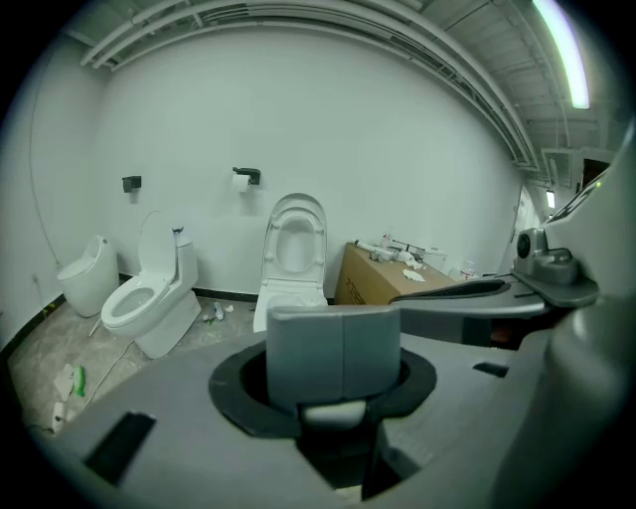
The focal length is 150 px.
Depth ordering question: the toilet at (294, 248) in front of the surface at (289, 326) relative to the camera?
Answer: No
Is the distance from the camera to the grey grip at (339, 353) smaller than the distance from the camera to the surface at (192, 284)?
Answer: Yes
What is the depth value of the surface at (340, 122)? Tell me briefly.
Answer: Maybe 88.6 cm.
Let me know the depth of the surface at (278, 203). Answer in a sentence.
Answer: It's 82.4 cm away.
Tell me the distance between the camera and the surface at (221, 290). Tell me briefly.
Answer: Roughly 121.3 cm from the viewpoint.
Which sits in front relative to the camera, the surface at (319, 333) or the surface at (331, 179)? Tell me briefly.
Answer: Closer: the surface at (319, 333)
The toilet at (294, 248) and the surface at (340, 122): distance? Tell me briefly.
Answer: About 97.2 cm, straight-line.
